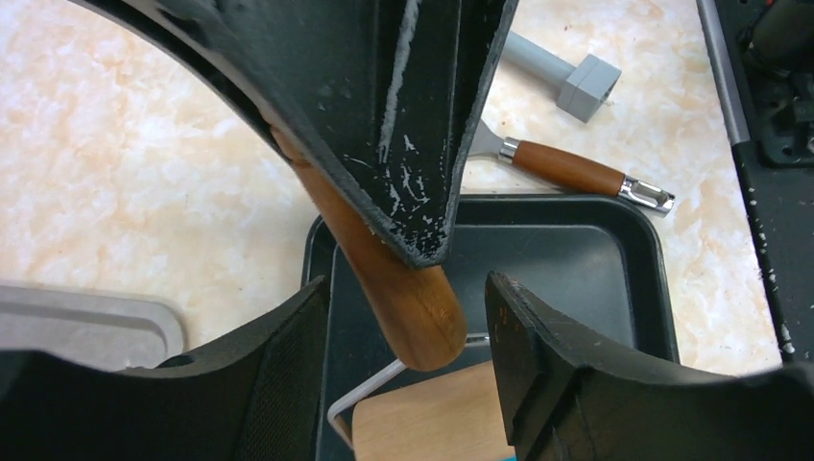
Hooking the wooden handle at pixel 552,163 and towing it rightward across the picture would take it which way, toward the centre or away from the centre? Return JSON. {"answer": "away from the centre"}
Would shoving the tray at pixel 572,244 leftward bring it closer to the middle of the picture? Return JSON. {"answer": "yes"}
